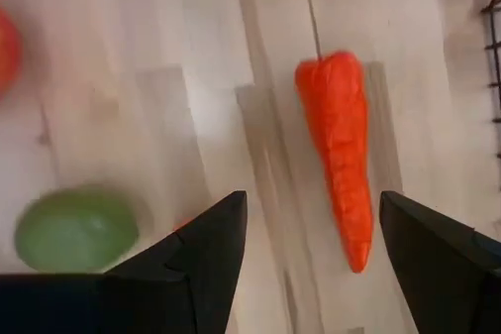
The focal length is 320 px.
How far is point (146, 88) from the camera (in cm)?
20.2
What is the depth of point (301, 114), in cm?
21.3
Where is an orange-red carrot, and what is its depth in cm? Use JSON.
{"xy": [329, 76], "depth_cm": 17.5}
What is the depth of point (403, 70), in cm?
21.7
